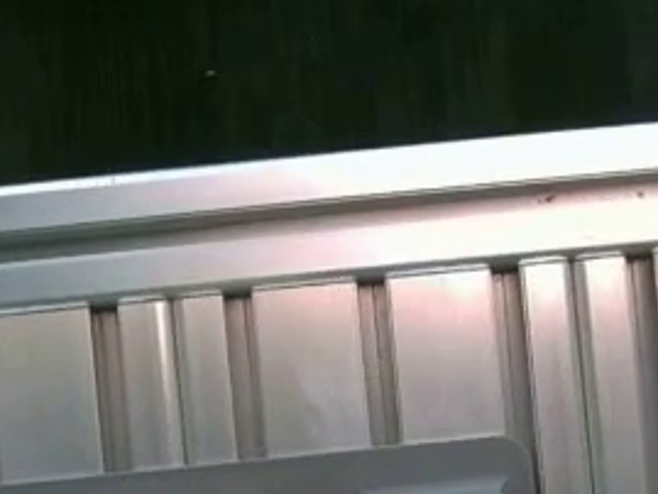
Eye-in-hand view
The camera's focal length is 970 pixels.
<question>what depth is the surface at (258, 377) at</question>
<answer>11.2 inches</answer>
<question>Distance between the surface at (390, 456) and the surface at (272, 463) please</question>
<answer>1.3 inches</answer>
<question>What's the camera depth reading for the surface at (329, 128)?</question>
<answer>44.2 inches</answer>
